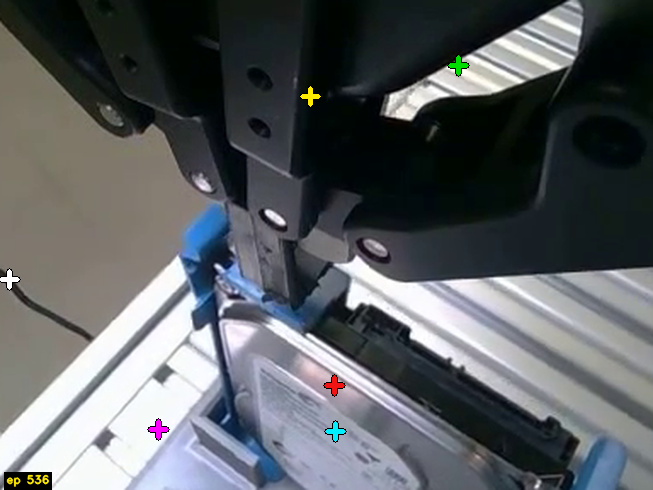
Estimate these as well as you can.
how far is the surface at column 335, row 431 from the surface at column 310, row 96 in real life 12.9 centimetres
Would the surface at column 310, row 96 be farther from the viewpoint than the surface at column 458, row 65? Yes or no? no
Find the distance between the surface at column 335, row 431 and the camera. 19.2 centimetres
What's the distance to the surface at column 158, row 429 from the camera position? 30.5 centimetres
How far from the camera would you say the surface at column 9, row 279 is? 124.1 centimetres
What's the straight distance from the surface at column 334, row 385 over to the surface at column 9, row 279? 122.5 centimetres
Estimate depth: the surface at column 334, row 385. 17.1 centimetres
